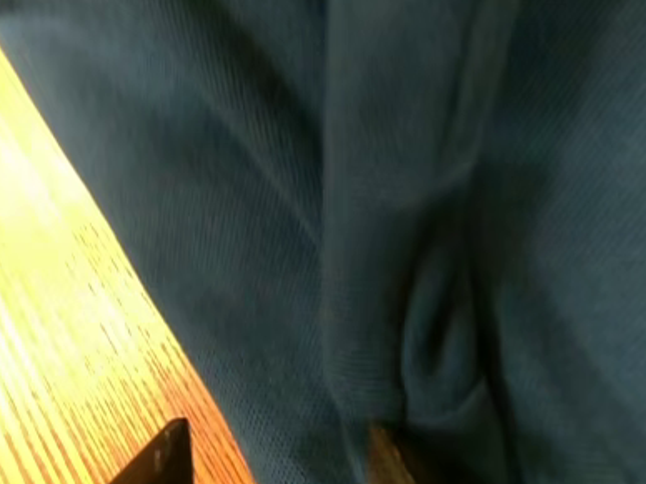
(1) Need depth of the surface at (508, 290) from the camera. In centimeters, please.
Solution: 10.1 centimeters.
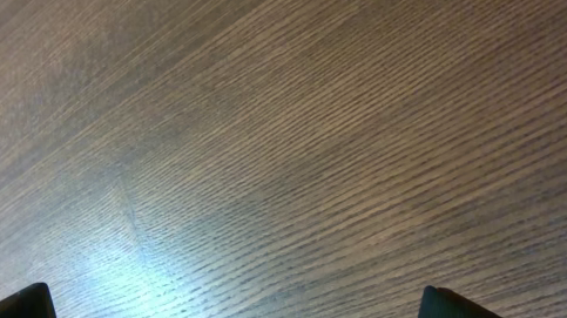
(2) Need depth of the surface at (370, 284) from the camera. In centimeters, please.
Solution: 17.0 centimeters.
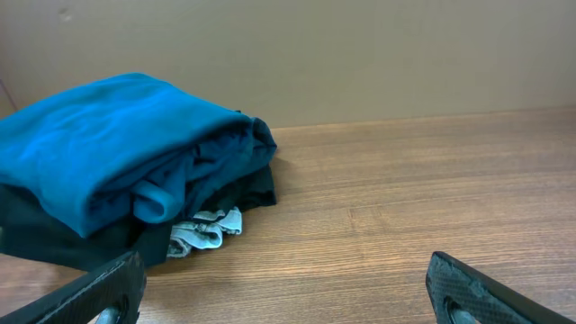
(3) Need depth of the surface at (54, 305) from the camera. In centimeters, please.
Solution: 6.1 centimeters.
